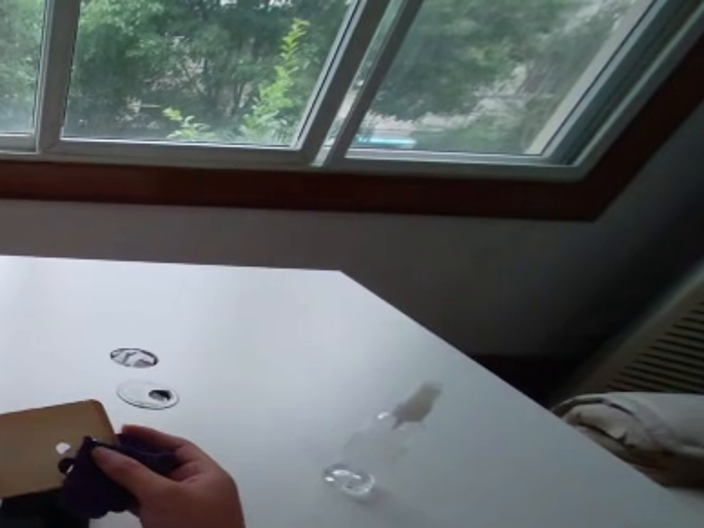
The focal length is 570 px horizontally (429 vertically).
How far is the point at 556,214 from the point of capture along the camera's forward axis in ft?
9.10

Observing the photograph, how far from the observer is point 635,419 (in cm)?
162.2

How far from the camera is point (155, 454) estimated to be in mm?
375

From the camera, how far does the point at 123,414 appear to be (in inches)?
21.68

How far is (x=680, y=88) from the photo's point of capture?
2.40m
